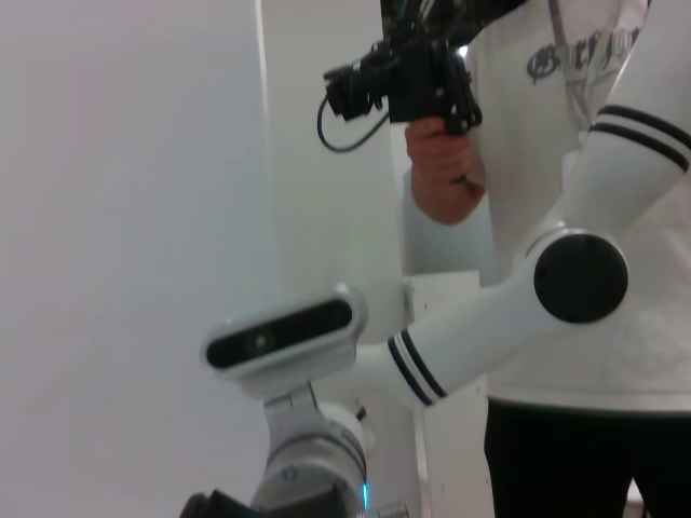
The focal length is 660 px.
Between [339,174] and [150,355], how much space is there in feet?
3.92

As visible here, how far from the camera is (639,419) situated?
2.843 feet

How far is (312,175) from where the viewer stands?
70.79 inches

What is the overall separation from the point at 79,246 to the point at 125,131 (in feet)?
0.45

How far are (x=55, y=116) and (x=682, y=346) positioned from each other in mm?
784

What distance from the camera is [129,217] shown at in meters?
0.73

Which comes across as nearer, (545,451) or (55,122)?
(55,122)

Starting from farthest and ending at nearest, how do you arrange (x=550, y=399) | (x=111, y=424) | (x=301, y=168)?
(x=301, y=168)
(x=550, y=399)
(x=111, y=424)

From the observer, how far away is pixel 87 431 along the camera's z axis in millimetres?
720

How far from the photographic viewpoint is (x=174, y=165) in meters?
0.74

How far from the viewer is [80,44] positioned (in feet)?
2.44

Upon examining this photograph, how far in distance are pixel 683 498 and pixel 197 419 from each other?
0.62 metres

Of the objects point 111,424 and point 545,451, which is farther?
point 545,451

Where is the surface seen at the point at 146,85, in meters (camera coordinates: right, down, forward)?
(-0.216, -0.199, 0.744)

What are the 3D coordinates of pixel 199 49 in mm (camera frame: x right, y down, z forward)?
(-158, -242, 750)

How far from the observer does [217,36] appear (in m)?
0.75

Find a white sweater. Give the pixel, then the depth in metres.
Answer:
(529,162), 1.008 metres

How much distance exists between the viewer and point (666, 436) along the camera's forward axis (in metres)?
0.85
